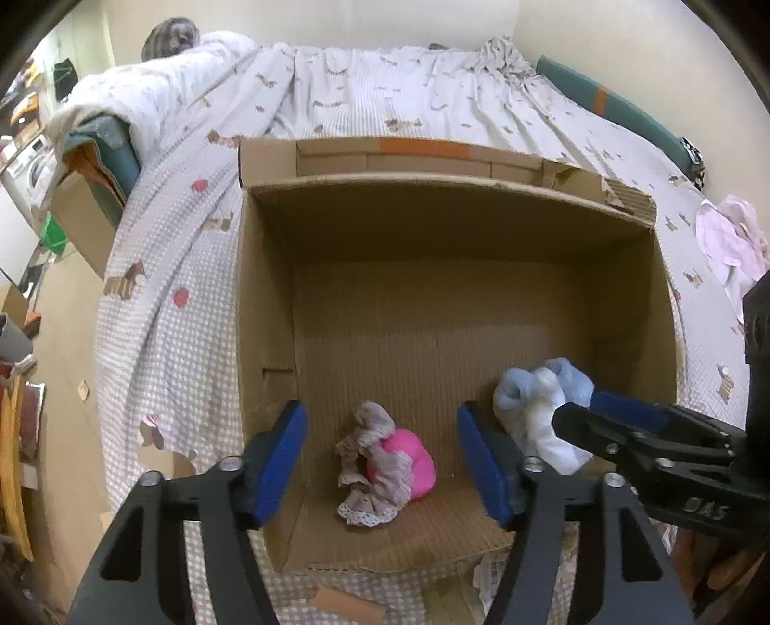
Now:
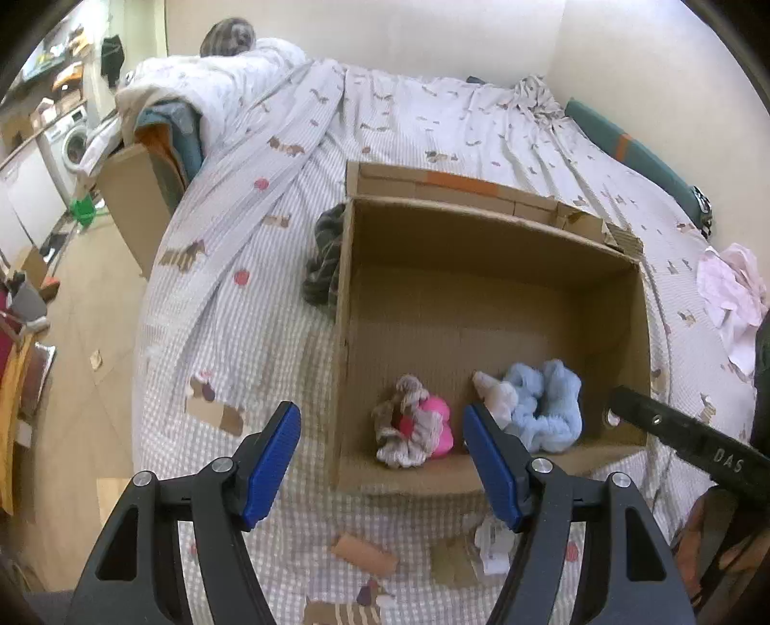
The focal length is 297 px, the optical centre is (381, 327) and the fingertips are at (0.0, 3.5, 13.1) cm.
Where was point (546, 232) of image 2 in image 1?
[533, 195]
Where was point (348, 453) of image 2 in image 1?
[310, 500]
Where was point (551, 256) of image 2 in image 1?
[545, 226]
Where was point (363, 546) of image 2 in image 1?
[345, 597]
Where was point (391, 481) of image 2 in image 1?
[355, 548]
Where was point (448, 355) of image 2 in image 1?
[423, 366]
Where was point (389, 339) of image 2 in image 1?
[345, 356]
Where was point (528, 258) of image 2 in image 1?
[514, 232]
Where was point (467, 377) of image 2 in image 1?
[450, 391]
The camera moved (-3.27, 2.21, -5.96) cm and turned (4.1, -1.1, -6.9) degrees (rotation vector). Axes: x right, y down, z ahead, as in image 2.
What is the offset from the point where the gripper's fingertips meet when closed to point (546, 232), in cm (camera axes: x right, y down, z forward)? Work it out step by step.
In image 1: (533, 195)
Lens distortion: too large to triangulate
Estimated depth ≈ 19.7 cm
Right of the camera ≈ 12.8 cm
Down from the camera ≈ -7.4 cm
Offset = (right, down, depth) − fingertips = (12.8, -7.4, 19.7) − (0.0, 3.5, 13.1) = (12.8, -10.9, 6.6) cm
If I closed now, would that point be between the fingertips? no
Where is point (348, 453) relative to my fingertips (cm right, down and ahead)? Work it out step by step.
In image 1: (310, 500)
Lens distortion: too large to triangulate
Estimated depth ≈ 23.2 cm
Right of the camera ≈ -2.8 cm
Down from the camera ≈ 10.6 cm
Offset = (right, down, depth) − fingertips = (-2.8, 10.6, 23.2) − (0.0, 3.5, 13.1) = (-2.8, 7.1, 10.1) cm
If I closed now, would that point be between the fingertips? no
